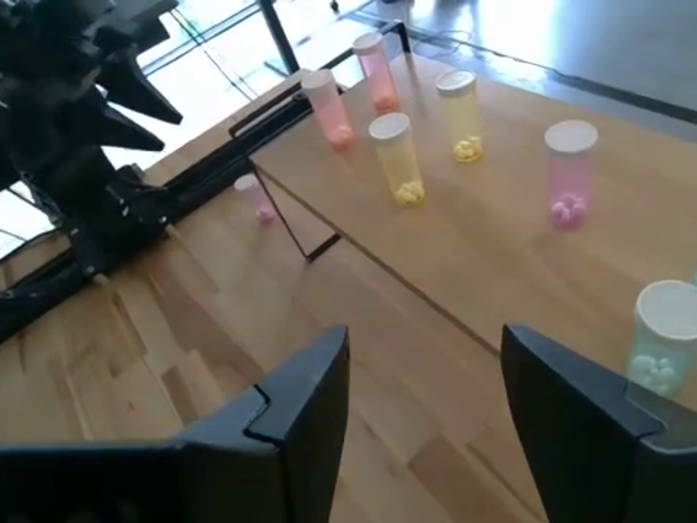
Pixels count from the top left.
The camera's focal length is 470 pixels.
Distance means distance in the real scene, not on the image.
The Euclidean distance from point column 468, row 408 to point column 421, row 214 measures 168 mm.
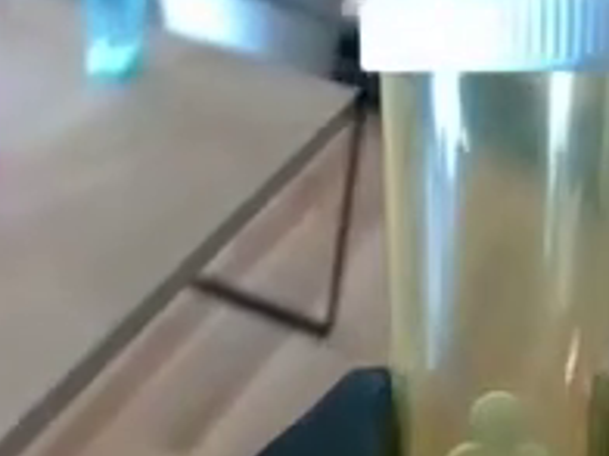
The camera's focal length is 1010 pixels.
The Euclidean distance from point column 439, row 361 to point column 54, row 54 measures 388 mm.
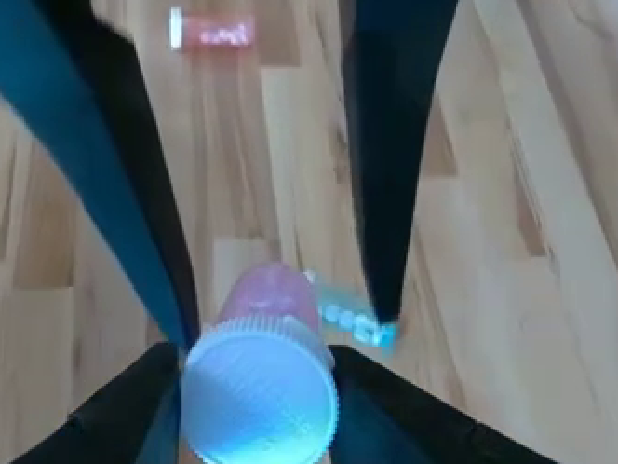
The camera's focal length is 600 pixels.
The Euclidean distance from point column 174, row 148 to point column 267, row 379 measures 345 mm.
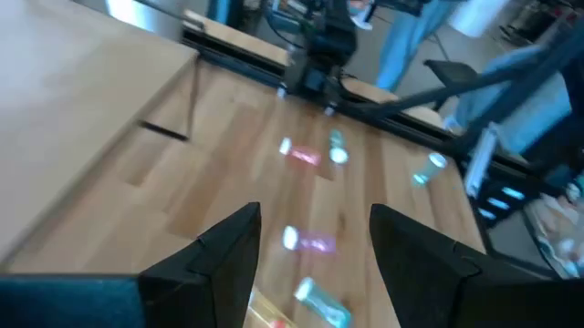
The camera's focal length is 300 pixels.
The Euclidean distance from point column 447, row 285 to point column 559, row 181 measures 840 mm.
